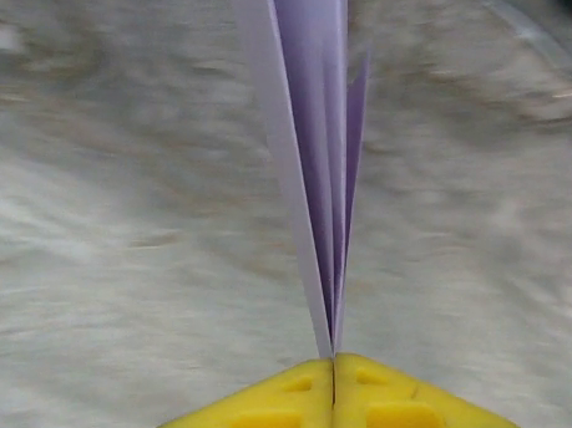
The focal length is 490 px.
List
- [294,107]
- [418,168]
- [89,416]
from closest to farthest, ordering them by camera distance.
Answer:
1. [294,107]
2. [89,416]
3. [418,168]

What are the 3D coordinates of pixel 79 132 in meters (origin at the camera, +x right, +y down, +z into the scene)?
(-0.113, -0.045, 0.275)

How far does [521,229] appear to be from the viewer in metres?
0.27

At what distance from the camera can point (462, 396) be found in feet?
0.81

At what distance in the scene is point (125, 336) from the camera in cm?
25.2

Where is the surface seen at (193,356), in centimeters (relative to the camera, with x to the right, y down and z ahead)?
(-4.6, 7.1, 25.0)

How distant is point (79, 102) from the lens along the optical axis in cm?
27.8

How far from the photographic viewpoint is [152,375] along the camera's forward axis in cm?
24.8

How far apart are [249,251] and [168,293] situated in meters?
0.05

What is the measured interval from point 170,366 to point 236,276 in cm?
5.4

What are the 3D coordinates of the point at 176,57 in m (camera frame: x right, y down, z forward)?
(-0.063, -0.091, 0.285)

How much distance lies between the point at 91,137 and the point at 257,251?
0.11 metres

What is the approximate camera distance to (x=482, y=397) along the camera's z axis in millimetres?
246

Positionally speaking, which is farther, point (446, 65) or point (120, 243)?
point (446, 65)

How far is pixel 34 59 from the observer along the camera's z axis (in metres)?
0.28

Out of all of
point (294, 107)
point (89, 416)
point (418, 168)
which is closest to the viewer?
point (294, 107)

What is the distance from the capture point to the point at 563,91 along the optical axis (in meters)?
0.28

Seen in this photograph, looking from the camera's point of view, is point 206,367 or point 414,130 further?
point 414,130

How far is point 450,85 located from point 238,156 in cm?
13.3

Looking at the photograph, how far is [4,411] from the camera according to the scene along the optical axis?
24.4 cm

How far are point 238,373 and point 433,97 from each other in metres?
0.19

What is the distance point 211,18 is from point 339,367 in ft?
0.84

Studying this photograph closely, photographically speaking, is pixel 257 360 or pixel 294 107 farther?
pixel 257 360
